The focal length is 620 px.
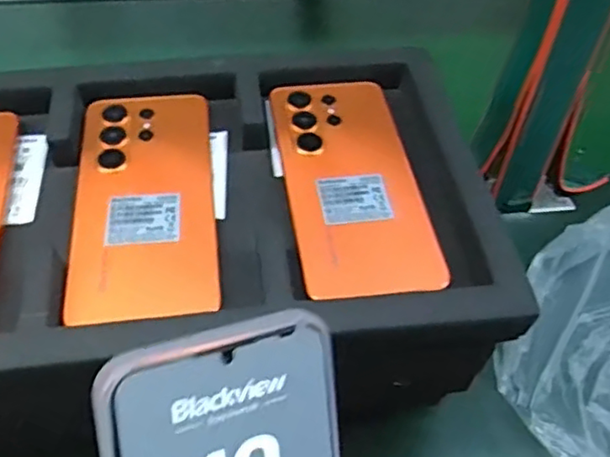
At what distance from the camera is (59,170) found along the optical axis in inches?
15.04

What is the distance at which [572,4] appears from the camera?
1.349 ft

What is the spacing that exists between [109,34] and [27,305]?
2.018 ft

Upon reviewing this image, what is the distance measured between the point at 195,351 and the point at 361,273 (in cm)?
14.9

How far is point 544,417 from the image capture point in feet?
1.386

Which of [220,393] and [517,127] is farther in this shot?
[517,127]

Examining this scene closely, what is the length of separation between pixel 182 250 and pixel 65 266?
0.061 m

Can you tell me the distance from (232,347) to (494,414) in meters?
0.293

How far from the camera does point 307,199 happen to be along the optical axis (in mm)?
364

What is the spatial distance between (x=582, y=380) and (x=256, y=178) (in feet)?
0.911

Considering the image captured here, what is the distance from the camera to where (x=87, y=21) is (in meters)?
0.826

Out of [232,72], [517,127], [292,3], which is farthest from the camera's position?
[292,3]

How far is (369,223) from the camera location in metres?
0.354

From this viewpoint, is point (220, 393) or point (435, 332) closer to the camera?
point (220, 393)

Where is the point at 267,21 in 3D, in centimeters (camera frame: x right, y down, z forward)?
(-4.9, -27.1, 81.8)

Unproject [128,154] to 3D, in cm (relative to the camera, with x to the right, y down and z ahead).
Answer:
(-10.7, -4.5, 37.8)

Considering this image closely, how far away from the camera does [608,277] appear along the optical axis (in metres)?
0.511

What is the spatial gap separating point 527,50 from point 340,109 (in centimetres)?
15.3

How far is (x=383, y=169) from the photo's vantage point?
37.5 centimetres

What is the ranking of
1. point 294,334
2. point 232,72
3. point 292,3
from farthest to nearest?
point 292,3
point 232,72
point 294,334

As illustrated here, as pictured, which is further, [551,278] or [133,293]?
[551,278]

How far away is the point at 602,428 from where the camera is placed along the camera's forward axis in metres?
0.428

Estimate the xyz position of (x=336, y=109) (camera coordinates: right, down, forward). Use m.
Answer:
(0.021, -0.078, 0.408)
